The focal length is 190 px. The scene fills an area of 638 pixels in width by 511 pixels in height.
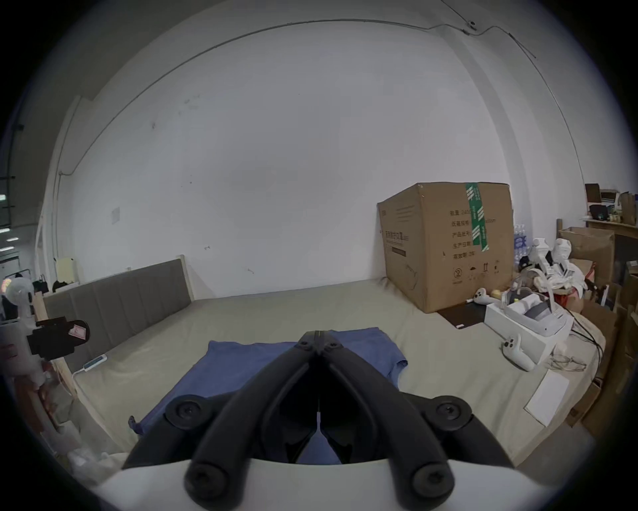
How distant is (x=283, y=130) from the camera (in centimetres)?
112.6

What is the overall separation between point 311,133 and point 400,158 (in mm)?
640

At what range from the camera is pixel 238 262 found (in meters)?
1.27

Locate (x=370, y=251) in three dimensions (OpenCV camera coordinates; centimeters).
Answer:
(34.3, -3.0, 122.1)

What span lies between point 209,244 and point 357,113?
1440mm

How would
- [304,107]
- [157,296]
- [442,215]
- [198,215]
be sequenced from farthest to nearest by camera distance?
[198,215]
[304,107]
[157,296]
[442,215]

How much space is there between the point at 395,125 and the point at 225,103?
1.36 m

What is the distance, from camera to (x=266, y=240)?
4.059ft

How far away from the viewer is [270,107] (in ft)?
3.61

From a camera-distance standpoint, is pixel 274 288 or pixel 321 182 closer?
pixel 321 182

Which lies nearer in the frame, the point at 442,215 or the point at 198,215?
the point at 442,215

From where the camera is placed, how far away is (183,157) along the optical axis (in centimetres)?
117.1

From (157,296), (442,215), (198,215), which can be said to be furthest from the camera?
(198,215)

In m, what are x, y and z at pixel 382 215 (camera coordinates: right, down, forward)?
(0.396, -0.251, 1.115)

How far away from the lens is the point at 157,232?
126.2 centimetres

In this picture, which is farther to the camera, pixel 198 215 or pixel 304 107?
pixel 198 215

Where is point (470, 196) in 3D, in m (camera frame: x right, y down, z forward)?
(0.593, -0.232, 0.559)

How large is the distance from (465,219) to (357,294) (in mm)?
634

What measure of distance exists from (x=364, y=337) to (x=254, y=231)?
0.99 metres

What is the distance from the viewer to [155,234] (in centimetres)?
126.6

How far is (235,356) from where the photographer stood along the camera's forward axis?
0.52 m

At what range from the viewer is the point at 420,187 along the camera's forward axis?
1.896ft

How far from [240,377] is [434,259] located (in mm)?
737
